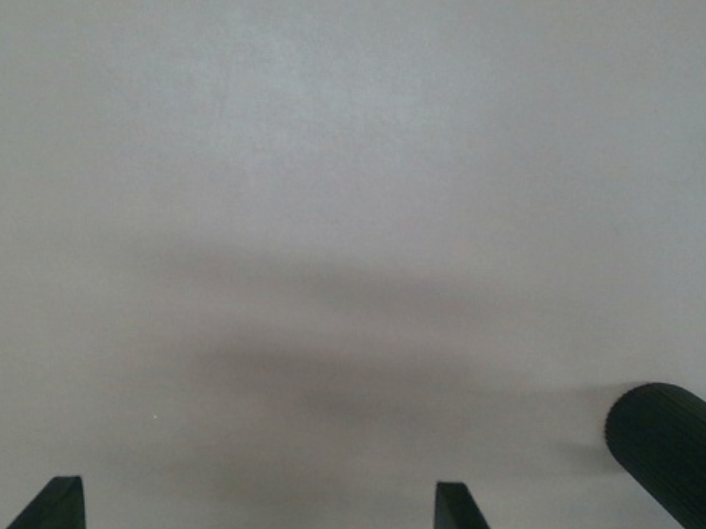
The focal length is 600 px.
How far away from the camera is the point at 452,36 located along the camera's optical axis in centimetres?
52.4

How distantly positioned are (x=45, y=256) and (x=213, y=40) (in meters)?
0.247

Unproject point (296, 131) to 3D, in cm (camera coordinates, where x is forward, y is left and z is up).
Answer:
(52.6, 5.1, 11.7)

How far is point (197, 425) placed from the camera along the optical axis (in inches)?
22.07

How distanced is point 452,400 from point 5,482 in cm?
44.7

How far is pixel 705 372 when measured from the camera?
59.1 centimetres

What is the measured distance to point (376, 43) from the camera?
520 mm

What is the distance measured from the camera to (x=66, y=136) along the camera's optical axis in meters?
0.511

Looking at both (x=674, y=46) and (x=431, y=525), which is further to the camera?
(x=431, y=525)

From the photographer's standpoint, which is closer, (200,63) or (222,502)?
(200,63)

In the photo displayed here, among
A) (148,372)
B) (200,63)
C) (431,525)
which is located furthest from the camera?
(431,525)

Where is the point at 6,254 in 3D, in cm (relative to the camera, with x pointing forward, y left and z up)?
(52.2, 31.9, 0.9)

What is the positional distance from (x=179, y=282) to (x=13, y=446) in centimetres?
23.6

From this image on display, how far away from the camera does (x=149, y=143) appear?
0.517 metres

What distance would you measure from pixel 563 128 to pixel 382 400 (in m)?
0.297

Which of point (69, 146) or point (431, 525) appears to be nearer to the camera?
point (69, 146)

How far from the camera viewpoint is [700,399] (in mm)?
594

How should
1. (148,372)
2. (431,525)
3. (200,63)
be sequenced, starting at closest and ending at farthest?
1. (200,63)
2. (148,372)
3. (431,525)

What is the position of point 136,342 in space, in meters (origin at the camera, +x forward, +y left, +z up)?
(0.544, 0.204, -0.073)

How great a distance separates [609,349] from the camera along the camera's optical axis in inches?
22.85

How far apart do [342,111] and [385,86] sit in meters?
0.043

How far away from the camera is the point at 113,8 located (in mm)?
498
